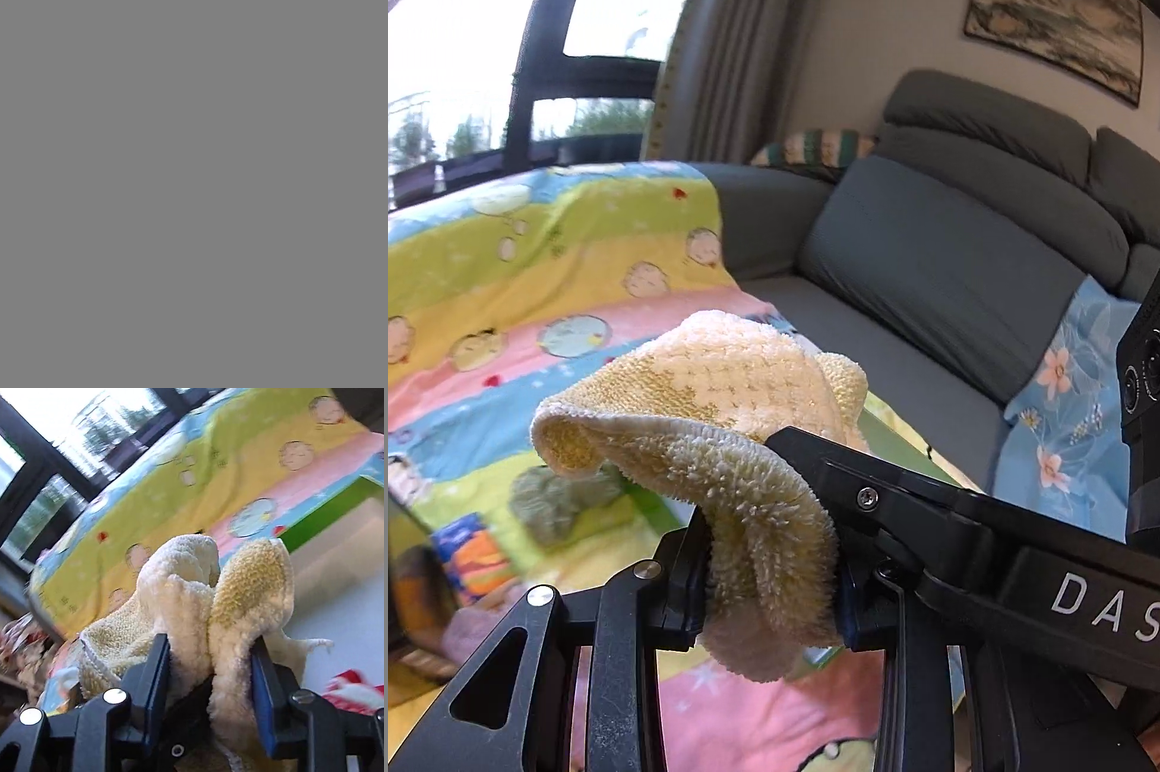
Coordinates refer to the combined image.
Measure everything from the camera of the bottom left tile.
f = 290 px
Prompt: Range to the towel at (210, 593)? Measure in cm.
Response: Maybe 12.2 cm.

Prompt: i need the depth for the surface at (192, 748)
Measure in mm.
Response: The depth is 96 mm.

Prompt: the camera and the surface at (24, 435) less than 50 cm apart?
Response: No.

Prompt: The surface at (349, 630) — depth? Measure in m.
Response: I'd estimate 0.255 m.

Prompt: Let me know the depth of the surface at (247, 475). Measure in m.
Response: 0.557 m.

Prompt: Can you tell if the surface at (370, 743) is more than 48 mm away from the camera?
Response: Yes.

